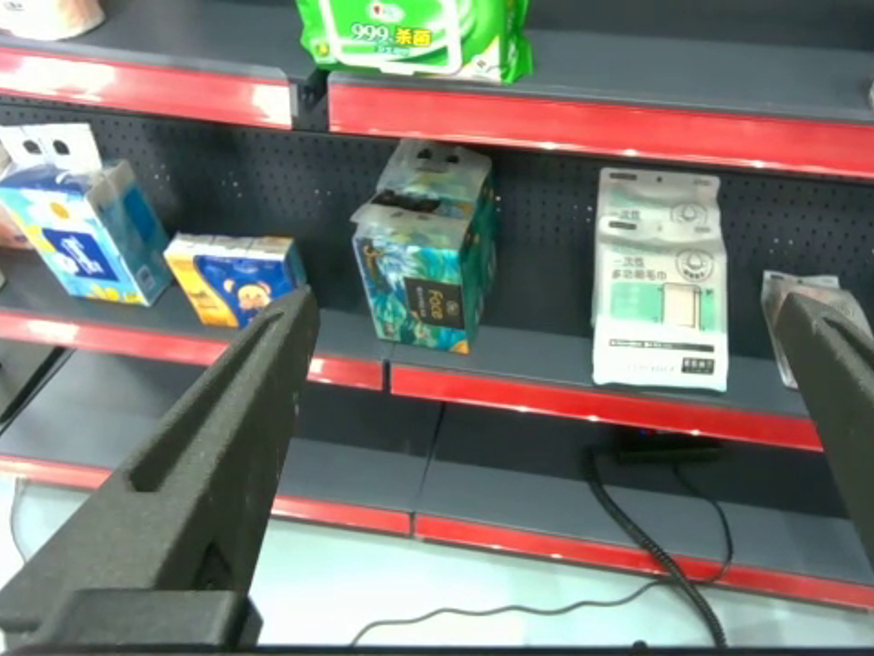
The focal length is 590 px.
The span of the teal box at (84, 215) from edge to edge is 7 inches.
The 3D distance between the teal box at (84, 215) and the green wipes pack at (405, 37) comes to 21 inches.
Of the teal box at (84, 215) and the green wipes pack, the more remote from the camera is the teal box.
